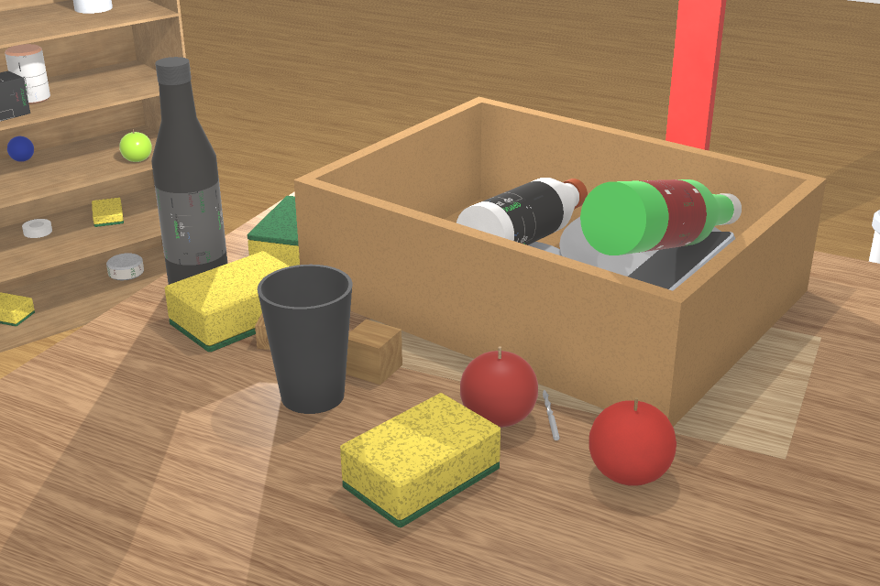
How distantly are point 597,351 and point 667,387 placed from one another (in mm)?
65

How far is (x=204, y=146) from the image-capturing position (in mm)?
1043

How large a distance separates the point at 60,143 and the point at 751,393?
6.735 ft

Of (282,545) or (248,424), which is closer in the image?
(282,545)

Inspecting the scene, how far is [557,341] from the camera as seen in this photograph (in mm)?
934

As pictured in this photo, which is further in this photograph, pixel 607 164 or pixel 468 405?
pixel 607 164

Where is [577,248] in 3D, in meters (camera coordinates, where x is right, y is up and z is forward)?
(0.133, 0.043, 1.081)

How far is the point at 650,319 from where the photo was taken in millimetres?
867

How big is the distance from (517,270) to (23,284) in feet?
6.69

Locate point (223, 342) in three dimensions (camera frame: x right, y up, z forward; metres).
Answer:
(-0.197, -0.045, 1.019)

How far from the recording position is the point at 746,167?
108.4 cm

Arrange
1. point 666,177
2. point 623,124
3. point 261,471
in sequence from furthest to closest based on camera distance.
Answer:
point 623,124, point 666,177, point 261,471

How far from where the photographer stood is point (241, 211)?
10.071 feet

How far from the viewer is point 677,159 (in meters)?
1.13

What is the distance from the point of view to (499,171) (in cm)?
127.3

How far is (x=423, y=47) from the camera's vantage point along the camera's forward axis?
14.563 feet

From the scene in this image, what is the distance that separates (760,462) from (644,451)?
117 millimetres
